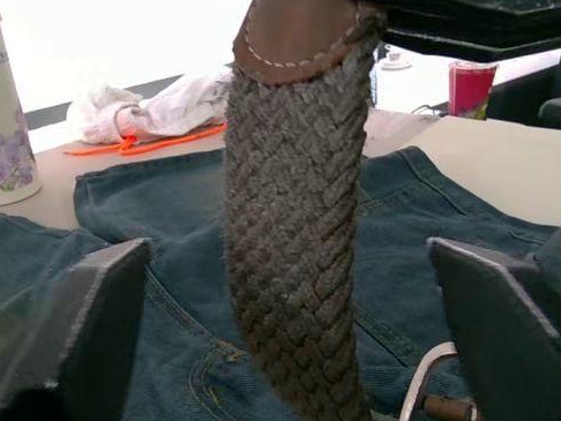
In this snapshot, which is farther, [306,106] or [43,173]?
[43,173]

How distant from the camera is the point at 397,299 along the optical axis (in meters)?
0.271

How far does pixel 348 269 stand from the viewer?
0.086 metres

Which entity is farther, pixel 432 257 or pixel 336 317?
pixel 432 257

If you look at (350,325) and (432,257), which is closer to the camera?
(350,325)

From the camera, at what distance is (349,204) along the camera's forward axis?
0.282ft

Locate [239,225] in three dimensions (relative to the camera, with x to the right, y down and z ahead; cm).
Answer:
(-0.9, 0.3, 9.9)

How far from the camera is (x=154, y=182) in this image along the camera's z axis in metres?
0.438

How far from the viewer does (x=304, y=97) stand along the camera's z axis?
0.298 feet

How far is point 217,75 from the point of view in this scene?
629 mm

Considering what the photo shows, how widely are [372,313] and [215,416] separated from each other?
0.107 metres

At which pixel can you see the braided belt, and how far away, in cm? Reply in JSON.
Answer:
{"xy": [301, 284], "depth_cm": 8.9}

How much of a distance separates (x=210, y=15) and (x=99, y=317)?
3.156ft

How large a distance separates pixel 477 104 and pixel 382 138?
495 millimetres

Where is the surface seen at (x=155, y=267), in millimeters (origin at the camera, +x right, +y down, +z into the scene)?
(-82, 37, 294)

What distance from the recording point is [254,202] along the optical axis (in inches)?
3.81

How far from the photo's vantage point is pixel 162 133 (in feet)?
1.854

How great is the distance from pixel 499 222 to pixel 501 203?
42 mm
